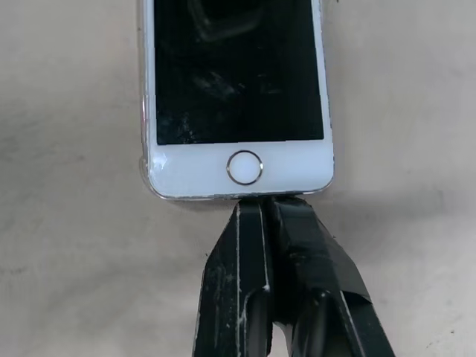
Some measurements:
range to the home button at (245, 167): 87 mm.
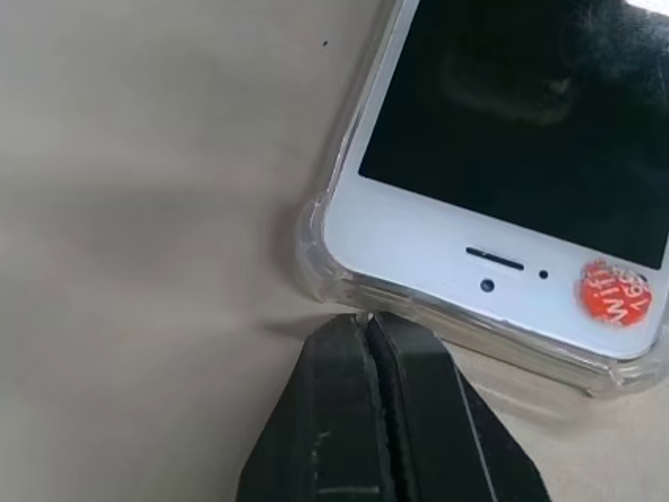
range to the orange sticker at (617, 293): 95 mm.
